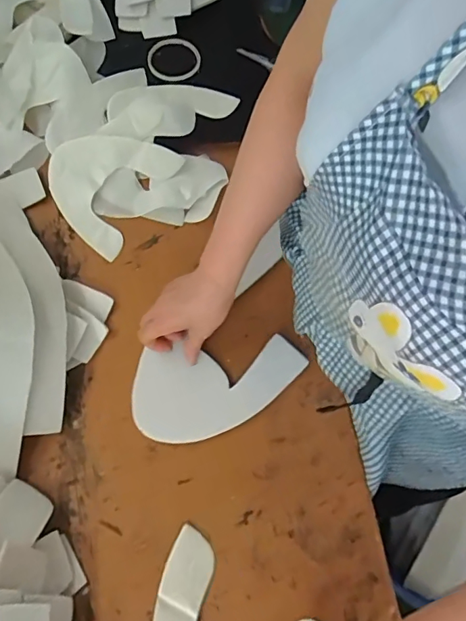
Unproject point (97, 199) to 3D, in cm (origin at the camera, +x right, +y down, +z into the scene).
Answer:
(-19.3, -15.8, 65.2)

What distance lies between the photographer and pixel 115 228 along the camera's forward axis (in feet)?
2.127

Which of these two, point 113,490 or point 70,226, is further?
point 70,226

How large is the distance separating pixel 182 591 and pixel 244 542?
0.081 metres

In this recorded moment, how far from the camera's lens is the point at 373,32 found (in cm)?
24.3

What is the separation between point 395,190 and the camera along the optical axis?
247 millimetres

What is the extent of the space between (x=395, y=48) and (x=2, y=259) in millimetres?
484

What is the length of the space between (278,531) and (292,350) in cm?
20.1

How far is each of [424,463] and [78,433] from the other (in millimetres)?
385

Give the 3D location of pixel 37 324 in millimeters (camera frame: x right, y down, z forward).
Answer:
(-235, 16, 558)

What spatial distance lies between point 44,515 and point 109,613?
119mm

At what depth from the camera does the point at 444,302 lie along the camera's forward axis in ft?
0.778

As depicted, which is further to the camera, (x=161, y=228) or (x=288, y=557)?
(x=161, y=228)

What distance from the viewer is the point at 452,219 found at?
0.225 metres

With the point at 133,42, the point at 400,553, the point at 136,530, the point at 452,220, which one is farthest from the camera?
the point at 400,553

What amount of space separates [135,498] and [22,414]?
0.159 meters

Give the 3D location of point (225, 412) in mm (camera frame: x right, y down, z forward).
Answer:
(-11, 120, 591)

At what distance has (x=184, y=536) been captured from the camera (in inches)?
21.41

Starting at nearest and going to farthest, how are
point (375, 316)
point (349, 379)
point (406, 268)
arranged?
1. point (406, 268)
2. point (375, 316)
3. point (349, 379)

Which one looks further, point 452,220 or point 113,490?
point 113,490

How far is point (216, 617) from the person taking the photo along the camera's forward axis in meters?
0.531

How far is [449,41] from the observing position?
0.214 meters

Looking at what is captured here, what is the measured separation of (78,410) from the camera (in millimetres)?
576
